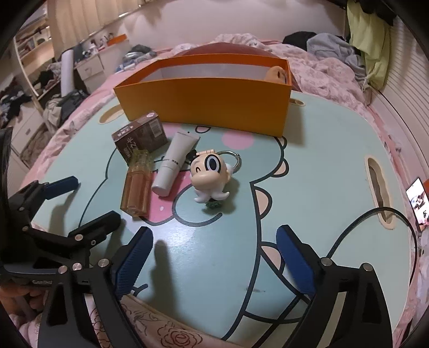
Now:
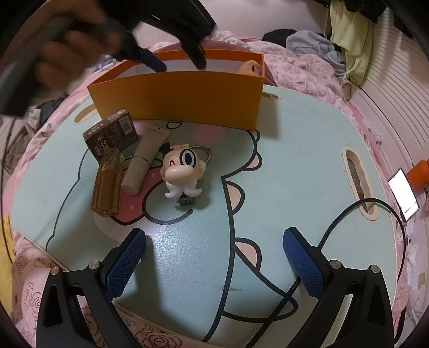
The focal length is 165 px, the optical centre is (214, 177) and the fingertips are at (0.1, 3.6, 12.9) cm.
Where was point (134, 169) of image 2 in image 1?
[165, 171]
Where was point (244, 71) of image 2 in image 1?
[270, 78]
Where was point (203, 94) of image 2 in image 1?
[231, 101]
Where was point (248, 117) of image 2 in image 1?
[276, 124]
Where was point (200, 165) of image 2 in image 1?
[225, 170]
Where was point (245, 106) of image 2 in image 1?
[273, 114]
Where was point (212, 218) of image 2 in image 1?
[240, 222]
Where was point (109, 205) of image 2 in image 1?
[138, 205]
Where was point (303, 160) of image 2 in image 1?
[326, 167]
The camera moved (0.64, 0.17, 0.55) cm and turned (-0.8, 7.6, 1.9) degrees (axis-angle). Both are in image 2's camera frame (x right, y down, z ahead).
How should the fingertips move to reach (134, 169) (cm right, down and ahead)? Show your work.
Match in image 1: (165, 171)
Lens distortion: small
Corrected for the turn = (165, 171) rotated by (0.8, -7.6, -1.9) degrees = (140, 170)
Parallax in x = 140 - 134 = 6 px, too small to triangulate
Depth: about 13.5 cm
Right of the camera: about -7.1 cm
Down from the camera: about -0.7 cm
Offset = (right, down, depth) - fingertips = (-7.1, -0.7, 13.5) - (0.1, 3.6, 12.9) = (-7.2, -4.3, 0.6) cm
Would the fingertips close on that exact spot? no
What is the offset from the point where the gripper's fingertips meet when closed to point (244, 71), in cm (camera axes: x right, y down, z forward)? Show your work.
Match in image 1: (270, 78)
Lens distortion: too large to triangulate
Depth: about 18.9 cm
Right of the camera: about 4.0 cm
Down from the camera: about -14.5 cm
Offset = (right, down, depth) - fingertips = (4.0, -14.5, 18.9) - (0.1, 3.6, 12.9) = (3.9, -18.1, 6.0) cm
Would the fingertips close on that exact spot? no
